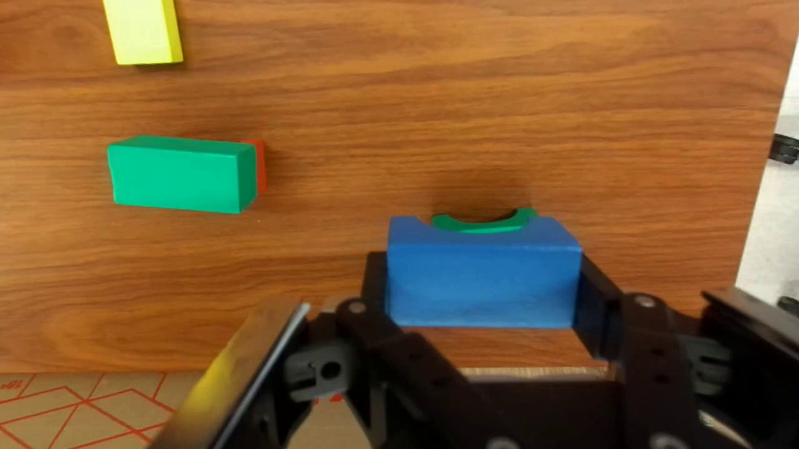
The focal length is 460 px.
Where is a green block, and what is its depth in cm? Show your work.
Position in the image: (173, 173)
Endpoints: (179, 208), (185, 139)
Size in pixels = sqrt((185 - 179)^2 + (208 - 139)^2) = 69 px
True size: about 3.5 cm
Distance from the camera = focal length * true size / size in pixels = 460 * 3.5 / 69 = 23.3 cm
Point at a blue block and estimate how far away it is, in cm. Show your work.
Position in the image: (470, 279)
Endpoints: (387, 270), (578, 273)
Size in pixels = sqrt((578 - 387)^2 + (273 - 270)^2) = 191 px
True size: about 6.2 cm
Distance from the camera = focal length * true size / size in pixels = 460 * 6.2 / 191 = 14.9 cm
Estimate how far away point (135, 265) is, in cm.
30.6
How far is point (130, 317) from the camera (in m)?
0.321
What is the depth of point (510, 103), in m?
0.261
